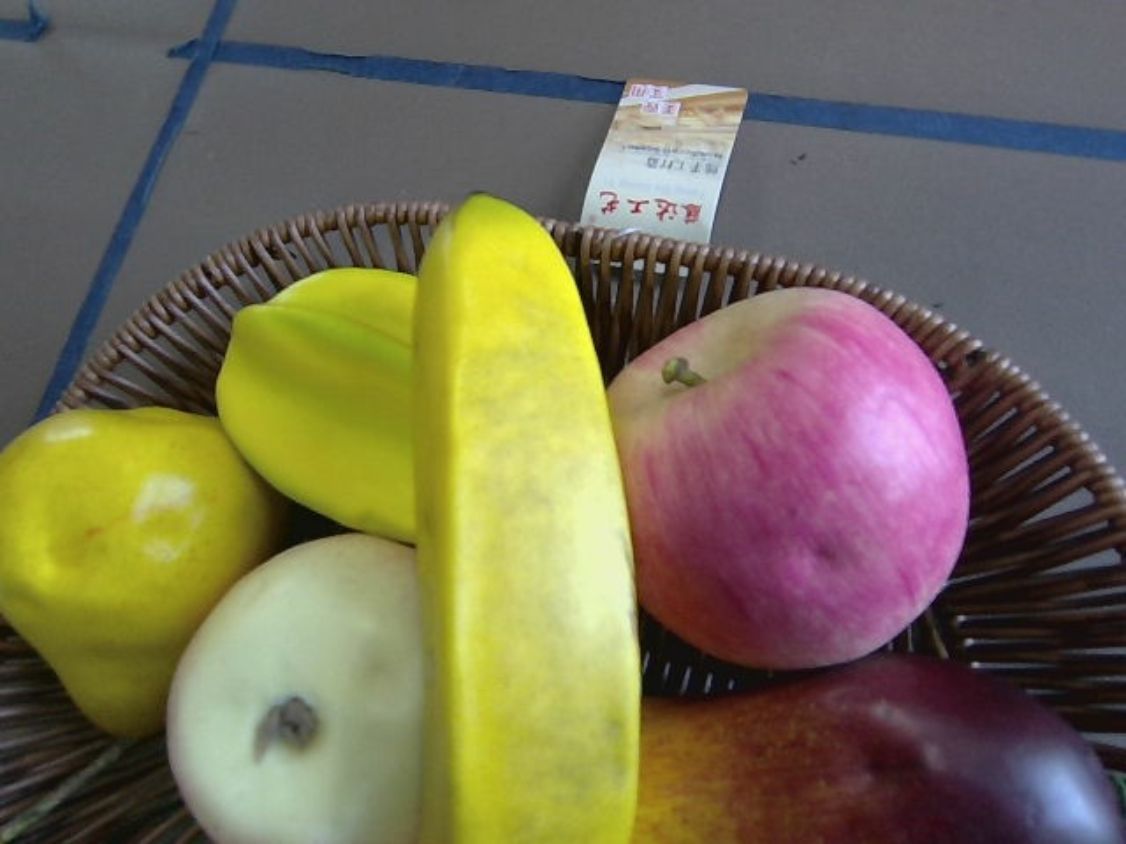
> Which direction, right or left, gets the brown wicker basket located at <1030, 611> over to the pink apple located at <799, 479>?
Left
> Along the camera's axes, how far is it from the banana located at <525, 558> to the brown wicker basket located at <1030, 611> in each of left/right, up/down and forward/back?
Right 11.7 cm, down 2.0 cm and forward 4.6 cm
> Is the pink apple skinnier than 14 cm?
Yes
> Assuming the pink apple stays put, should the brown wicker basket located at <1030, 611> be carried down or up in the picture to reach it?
Up
